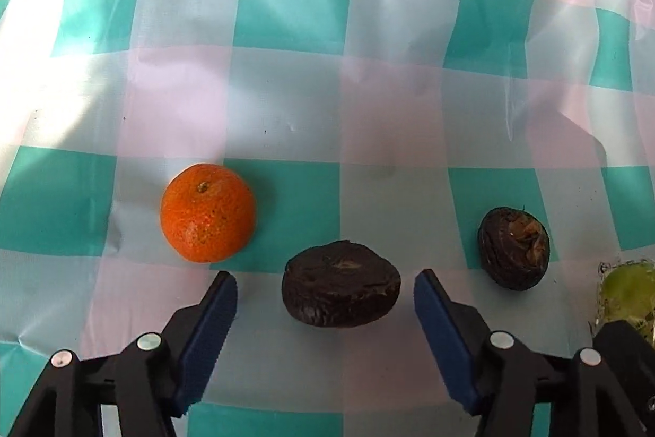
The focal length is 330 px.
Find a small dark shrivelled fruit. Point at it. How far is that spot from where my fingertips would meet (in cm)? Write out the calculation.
Where the fingertips would meet: pixel (325, 279), depth ≈ 13.1 cm
Small dark shrivelled fruit: pixel (335, 285), depth ≈ 9.9 cm
Ahead = object depth − fingertip depth = 9.9 − 13.1 = -3.2 cm
Right of the fingertips ≈ 0.3 cm
Down from the fingertips ≈ -0.7 cm
Total distance = √(ahead² + right² + down²) = √((-3.2)² + 0.3² + (-0.7)²) = 3.3 cm
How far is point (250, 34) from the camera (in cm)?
14.4
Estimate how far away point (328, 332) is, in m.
0.12
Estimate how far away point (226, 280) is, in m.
0.10
